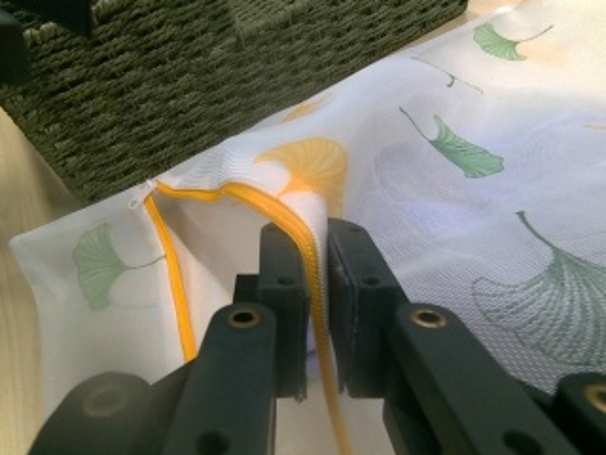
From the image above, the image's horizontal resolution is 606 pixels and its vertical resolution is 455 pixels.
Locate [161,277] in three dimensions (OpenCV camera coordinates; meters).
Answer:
(-0.081, 0.029, 0.232)

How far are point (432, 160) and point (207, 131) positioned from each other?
15.8 centimetres

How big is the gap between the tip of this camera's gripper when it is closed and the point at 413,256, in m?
0.105

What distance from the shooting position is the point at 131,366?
0.669 feet

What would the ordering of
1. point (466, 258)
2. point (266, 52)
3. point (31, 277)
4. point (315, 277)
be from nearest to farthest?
point (315, 277), point (466, 258), point (31, 277), point (266, 52)

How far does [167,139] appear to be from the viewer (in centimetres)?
28.5

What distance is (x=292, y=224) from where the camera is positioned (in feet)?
0.319

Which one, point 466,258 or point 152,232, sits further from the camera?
point 152,232

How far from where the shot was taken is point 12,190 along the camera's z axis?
32.2 centimetres

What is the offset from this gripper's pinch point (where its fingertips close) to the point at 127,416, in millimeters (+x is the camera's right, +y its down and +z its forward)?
(-23, 17, -62)

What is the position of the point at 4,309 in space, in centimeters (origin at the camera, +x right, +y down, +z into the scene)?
(-18.8, 5.2, 24.5)

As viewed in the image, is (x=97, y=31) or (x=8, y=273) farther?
(x=8, y=273)

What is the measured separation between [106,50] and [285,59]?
124 mm

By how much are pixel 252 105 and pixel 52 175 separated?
178 millimetres

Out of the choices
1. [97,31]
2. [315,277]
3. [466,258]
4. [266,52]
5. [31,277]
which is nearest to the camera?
[315,277]

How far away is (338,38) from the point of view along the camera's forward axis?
318 millimetres

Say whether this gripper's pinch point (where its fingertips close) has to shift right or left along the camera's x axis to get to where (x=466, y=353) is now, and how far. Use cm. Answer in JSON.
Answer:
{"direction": "right", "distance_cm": 2.3}

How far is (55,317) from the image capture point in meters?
0.232

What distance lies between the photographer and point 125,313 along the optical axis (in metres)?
0.224

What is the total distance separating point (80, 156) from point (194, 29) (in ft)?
0.359

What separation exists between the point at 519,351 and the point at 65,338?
0.227 m

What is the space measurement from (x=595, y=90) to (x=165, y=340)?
31.1 cm

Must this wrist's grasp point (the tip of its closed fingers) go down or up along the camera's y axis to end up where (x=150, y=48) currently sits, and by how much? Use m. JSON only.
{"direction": "up", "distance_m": 0.116}

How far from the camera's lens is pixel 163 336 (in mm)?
212

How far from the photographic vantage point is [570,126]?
0.260 metres

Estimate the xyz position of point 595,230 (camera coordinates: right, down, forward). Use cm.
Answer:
(13.7, 0.1, 20.2)
